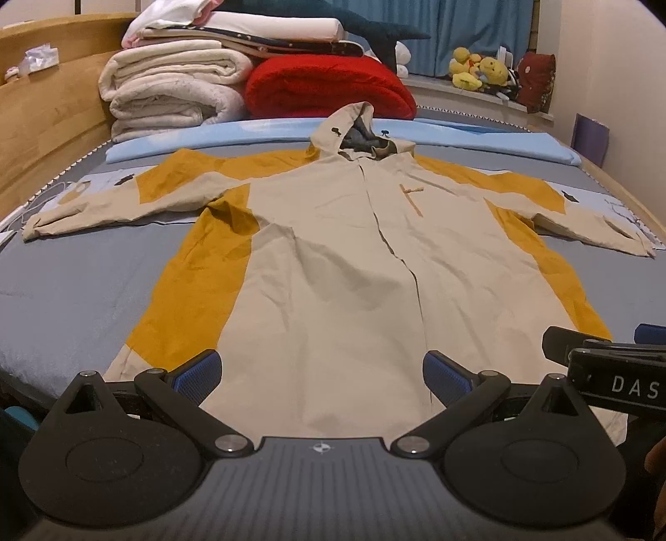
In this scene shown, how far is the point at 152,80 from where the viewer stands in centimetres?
81.7

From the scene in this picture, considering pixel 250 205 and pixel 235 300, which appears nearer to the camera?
pixel 235 300

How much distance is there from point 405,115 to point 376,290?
0.867 m

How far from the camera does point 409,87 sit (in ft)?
4.248

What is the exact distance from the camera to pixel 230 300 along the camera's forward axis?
1.139 feet

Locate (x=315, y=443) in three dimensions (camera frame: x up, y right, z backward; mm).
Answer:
(-36, -2, -60)

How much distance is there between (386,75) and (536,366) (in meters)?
0.996

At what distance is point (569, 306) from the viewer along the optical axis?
0.337 meters

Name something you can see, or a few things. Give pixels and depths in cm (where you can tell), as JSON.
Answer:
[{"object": "wooden headboard", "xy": [50, 108]}, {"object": "red blanket", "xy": [329, 88], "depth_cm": 87.0}, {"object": "beige hooded jacket", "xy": [333, 258], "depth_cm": 37.0}]

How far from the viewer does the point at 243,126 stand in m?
0.872

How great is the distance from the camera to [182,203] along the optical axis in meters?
0.507

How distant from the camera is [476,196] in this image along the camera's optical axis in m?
0.594

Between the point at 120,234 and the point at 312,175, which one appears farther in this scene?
the point at 312,175

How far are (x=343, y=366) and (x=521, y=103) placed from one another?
71.56 inches

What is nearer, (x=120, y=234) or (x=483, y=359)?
(x=483, y=359)

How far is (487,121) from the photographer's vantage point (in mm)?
1278

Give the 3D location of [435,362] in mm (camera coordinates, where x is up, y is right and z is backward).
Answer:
(-34, 45, -117)

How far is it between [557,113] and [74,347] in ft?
7.003
